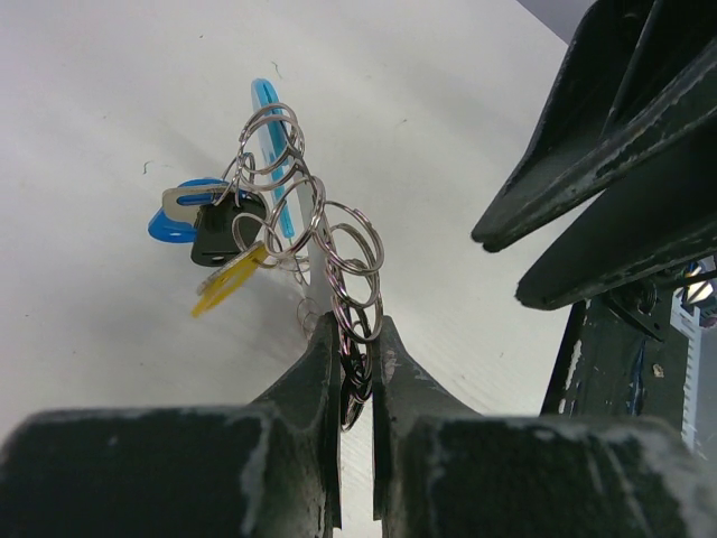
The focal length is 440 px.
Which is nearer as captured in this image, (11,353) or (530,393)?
(11,353)

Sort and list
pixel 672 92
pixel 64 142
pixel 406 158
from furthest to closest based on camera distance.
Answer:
1. pixel 406 158
2. pixel 64 142
3. pixel 672 92

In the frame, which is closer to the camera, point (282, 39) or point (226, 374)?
point (226, 374)

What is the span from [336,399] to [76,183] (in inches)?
8.93

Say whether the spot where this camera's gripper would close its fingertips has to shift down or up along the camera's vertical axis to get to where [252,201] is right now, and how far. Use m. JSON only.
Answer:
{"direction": "up", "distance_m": 0.041}

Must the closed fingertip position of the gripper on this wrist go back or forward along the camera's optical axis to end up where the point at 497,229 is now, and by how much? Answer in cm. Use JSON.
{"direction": "back", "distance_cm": 5.0}

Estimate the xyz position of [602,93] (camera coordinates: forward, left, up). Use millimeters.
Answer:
(113, -62, 46)

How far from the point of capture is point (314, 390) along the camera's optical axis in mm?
85

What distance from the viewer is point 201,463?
0.032 meters

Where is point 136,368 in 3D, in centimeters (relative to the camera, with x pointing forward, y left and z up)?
(21.7, 11.5, -5.0)

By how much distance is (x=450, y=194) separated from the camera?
35.7cm

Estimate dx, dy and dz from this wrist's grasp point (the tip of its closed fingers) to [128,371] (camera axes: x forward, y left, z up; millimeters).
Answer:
(66, 115, -32)

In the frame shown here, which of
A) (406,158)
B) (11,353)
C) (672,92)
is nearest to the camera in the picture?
(672,92)

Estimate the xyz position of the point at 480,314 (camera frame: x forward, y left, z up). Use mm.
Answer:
(319, -84, -34)

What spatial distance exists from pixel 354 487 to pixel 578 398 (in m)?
0.186

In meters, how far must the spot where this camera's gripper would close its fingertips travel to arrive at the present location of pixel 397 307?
0.146

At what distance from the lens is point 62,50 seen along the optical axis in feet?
0.891

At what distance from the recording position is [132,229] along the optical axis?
0.802 feet

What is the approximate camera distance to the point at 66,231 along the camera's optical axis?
0.231 m

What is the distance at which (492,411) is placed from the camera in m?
0.290

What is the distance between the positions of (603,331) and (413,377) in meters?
0.328

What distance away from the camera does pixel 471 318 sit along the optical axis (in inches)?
12.38

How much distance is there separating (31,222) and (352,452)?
0.689 feet

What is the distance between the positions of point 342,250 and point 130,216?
0.129 metres

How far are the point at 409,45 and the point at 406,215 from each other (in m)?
0.196

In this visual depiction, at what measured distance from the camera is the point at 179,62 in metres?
0.304

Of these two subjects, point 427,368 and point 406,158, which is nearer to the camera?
point 427,368
